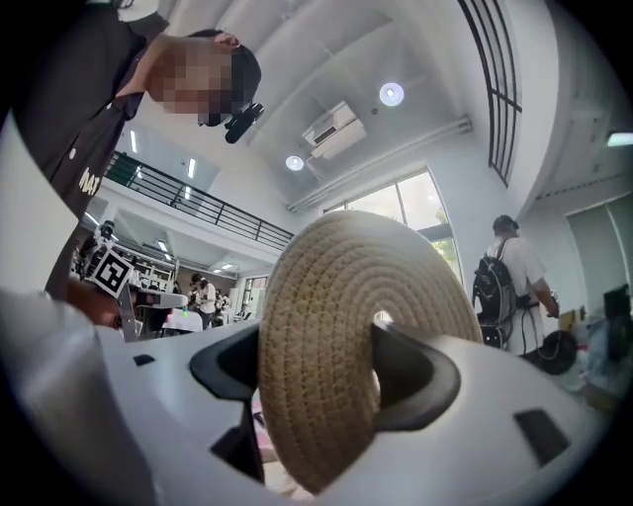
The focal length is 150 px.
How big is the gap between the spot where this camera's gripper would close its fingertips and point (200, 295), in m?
3.134

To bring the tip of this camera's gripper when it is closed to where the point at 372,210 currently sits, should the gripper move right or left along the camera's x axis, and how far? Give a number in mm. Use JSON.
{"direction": "right", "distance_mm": 1428}

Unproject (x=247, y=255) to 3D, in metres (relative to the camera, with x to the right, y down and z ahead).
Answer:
(-2.060, 0.152, 3.964)

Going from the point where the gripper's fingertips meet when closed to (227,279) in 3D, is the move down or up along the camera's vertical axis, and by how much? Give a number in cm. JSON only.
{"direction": "down", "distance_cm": 167.5}

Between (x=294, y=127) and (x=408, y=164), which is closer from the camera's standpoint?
(x=408, y=164)

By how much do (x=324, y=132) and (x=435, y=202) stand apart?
2891 millimetres

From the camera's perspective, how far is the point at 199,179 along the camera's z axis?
4.764 m

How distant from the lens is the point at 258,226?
4588 millimetres

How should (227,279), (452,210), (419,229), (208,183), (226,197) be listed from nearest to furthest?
(452,210), (419,229), (226,197), (208,183), (227,279)

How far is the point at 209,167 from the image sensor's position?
4.088m

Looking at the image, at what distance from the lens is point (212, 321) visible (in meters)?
2.275

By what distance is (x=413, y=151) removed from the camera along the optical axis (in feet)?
9.936

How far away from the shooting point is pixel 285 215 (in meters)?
5.650

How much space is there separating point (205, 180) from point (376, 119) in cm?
641.2

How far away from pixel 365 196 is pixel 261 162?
4.121 meters

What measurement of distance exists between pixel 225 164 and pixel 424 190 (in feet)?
19.854

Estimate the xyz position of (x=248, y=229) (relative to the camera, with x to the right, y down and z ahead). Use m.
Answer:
(-2.319, -0.657, 4.512)

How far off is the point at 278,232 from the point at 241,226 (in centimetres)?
132.9

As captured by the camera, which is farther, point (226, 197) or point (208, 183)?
point (208, 183)

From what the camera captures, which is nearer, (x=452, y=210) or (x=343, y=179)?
(x=452, y=210)

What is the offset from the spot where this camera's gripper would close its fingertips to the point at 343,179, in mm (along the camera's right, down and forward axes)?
(689, -2155, 4047)

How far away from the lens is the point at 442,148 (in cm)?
255.6

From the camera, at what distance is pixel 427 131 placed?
2464 mm

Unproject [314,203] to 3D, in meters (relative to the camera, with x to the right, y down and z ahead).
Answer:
(-0.245, -1.733, 5.336)

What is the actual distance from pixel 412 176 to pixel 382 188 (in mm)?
892

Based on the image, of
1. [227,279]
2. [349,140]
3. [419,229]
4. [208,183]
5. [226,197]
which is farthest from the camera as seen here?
[227,279]

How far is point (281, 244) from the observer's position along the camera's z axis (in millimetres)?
5253
